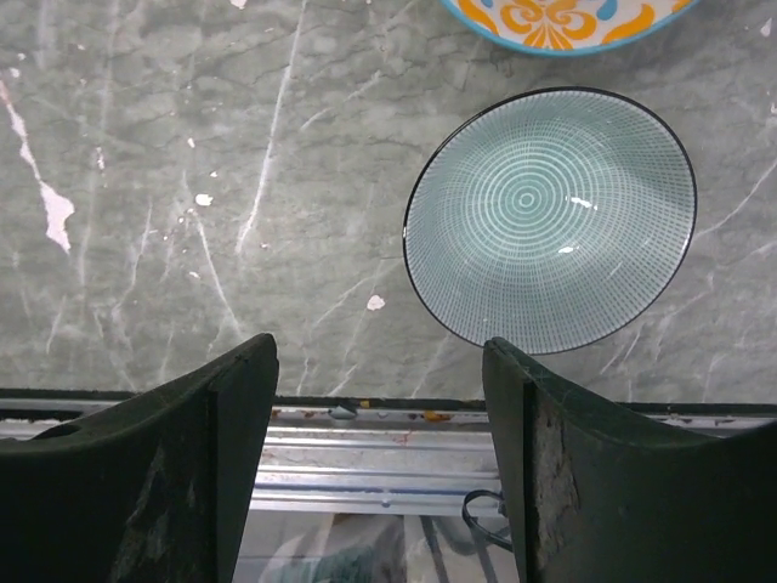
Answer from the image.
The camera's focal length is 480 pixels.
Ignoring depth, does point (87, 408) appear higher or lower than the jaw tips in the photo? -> Lower.
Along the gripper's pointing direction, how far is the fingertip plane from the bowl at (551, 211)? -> 3 in.
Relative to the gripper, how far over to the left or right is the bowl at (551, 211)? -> 3 in right.
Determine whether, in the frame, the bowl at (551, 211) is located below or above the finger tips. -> Above.
